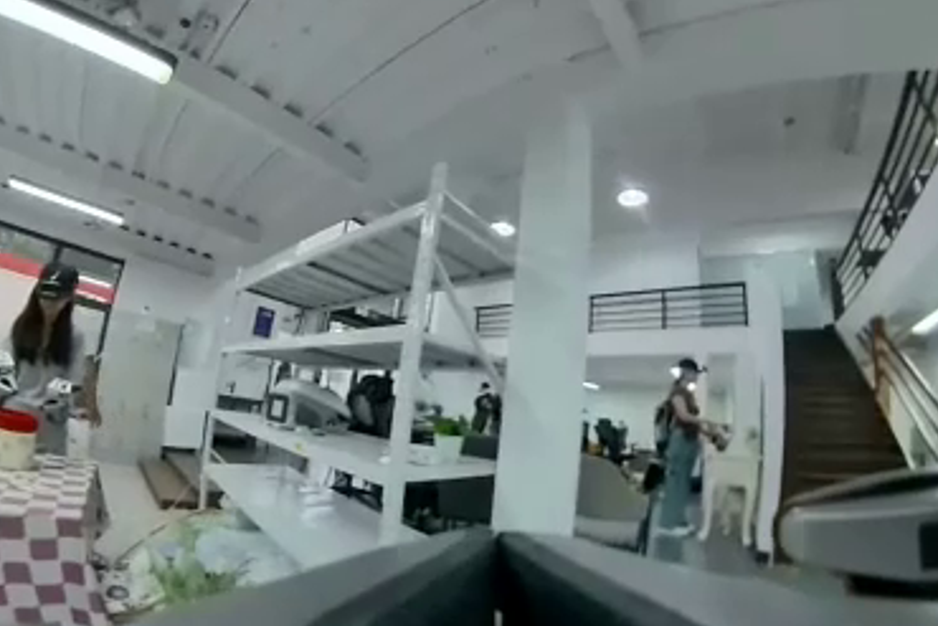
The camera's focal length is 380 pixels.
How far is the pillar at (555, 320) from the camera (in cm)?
148.9
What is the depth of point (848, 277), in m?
4.64
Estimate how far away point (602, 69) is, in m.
1.51
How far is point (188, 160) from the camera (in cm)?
251.6
